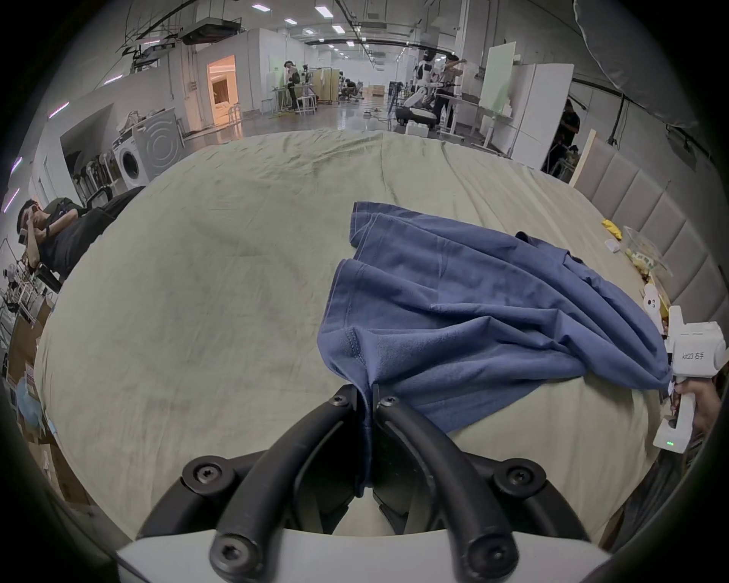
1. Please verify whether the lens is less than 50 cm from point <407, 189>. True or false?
True.
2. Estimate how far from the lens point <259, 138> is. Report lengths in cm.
64.2 cm.
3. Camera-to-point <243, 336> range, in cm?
17.9 cm.
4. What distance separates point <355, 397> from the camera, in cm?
9.3 cm.
